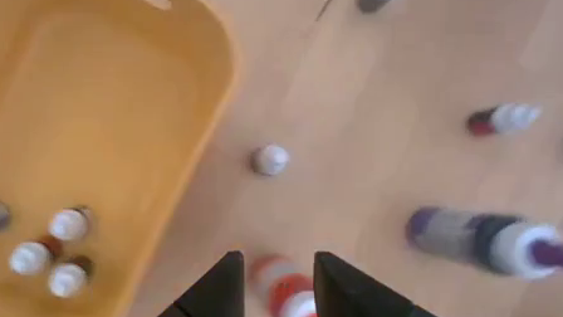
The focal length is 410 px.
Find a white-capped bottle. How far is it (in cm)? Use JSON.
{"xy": [71, 276], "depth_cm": 23.2}
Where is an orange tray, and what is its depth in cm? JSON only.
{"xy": [67, 118], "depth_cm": 26.0}
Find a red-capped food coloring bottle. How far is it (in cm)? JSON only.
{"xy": [282, 284], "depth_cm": 22.5}
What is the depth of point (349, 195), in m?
0.29
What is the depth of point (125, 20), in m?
0.26
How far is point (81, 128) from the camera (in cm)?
26.2
